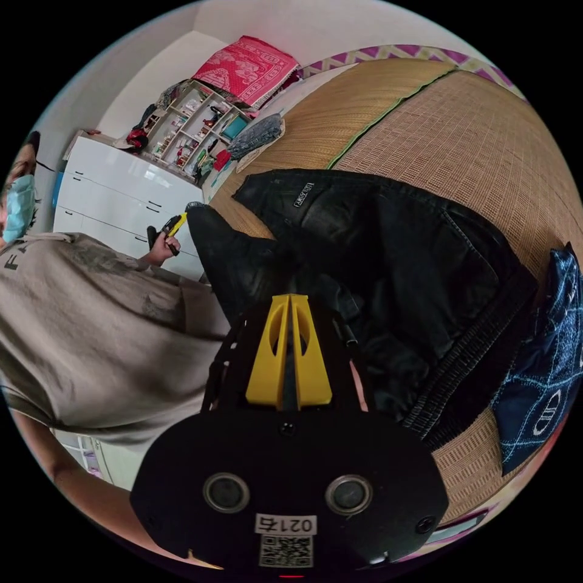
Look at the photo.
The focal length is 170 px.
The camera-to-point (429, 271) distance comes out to 8 in.
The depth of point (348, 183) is 14 in.
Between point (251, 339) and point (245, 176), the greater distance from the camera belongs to point (245, 176).
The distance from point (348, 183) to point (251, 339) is 17 in.
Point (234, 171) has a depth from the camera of 39 in.
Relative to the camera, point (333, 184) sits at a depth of 15 in.
